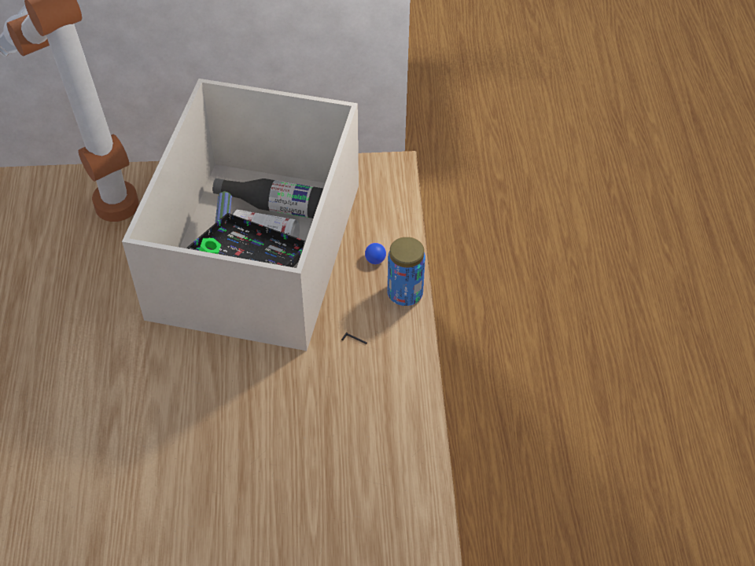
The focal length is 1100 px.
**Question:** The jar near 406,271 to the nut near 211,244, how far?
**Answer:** 34 cm.

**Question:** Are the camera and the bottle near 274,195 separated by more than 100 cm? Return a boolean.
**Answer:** True

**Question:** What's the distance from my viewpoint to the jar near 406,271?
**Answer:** 190 cm.

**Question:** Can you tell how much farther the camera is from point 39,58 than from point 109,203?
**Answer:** 32 cm.

